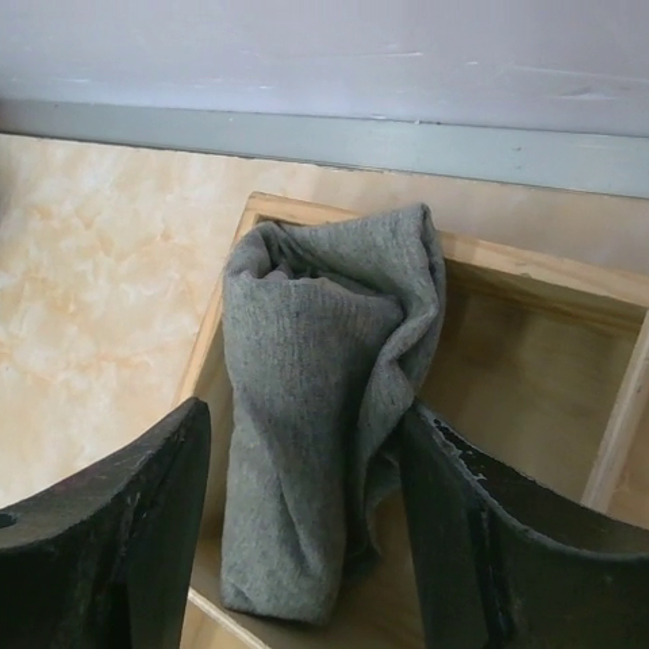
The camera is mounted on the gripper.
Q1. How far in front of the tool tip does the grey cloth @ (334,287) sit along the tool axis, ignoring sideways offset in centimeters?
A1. 1.7cm.

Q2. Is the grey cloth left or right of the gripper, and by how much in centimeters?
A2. Right: 0.7cm.

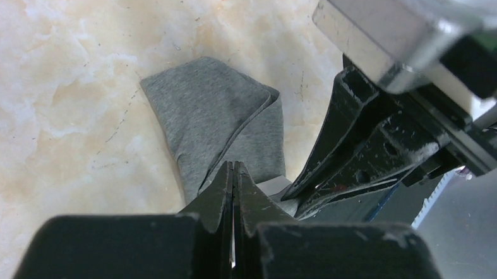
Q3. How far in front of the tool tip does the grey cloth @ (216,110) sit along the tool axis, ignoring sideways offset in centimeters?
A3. 7.8cm.

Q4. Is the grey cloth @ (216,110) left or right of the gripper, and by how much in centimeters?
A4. Left: 1.4cm.

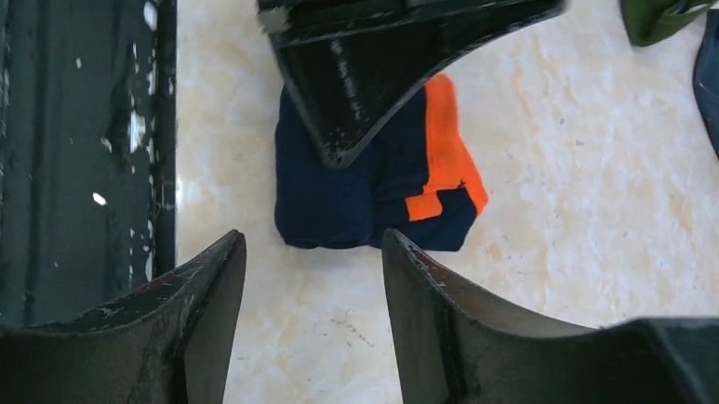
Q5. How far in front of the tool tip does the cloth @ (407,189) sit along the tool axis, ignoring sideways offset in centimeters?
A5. 6.0cm.

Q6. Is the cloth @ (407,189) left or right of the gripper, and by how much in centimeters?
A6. Right: 5.0cm.

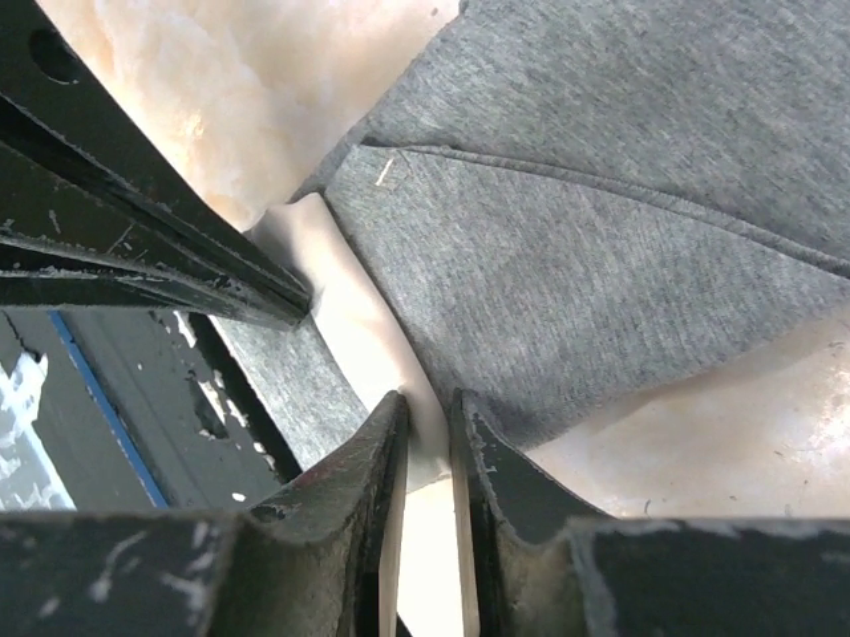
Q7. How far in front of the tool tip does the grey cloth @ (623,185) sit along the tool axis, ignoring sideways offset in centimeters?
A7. 1.8cm.

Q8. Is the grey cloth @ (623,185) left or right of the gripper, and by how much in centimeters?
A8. Right: 4.1cm.

